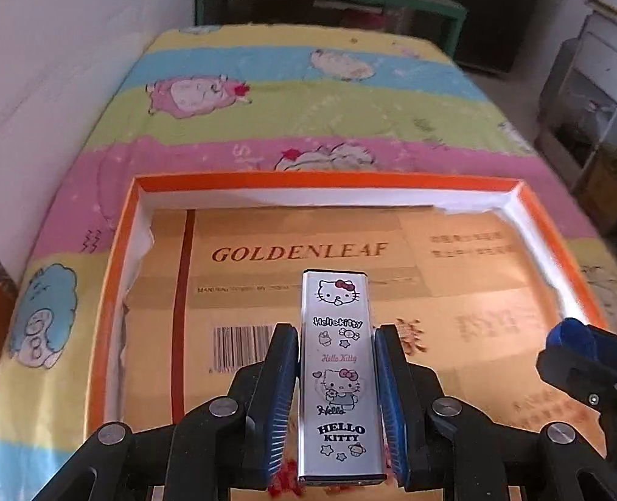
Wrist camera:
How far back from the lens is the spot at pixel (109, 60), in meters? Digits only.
0.371
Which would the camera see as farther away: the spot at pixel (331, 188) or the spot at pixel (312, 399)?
spot at pixel (331, 188)
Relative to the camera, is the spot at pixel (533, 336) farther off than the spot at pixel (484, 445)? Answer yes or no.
yes
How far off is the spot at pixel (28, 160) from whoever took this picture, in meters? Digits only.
0.233
